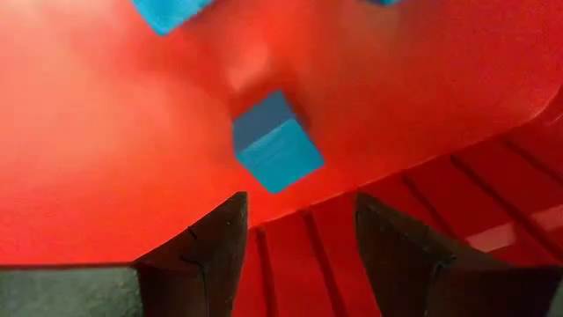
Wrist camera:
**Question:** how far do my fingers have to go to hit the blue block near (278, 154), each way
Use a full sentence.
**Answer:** For the tool tip to get to the blue block near (278, 154), move it 0.4 in left, 0.3 in up and 1.3 in forward.

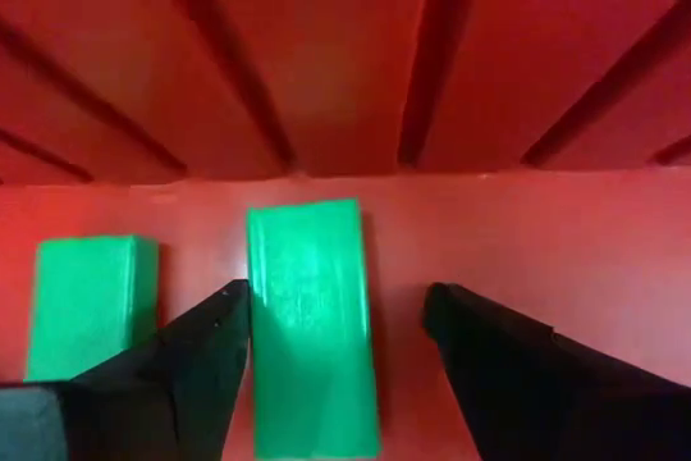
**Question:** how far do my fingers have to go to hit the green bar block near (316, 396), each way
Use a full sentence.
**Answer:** For the tool tip to get to the green bar block near (316, 396), move it 0.4 in left, 0.5 in down and 0.8 in back.

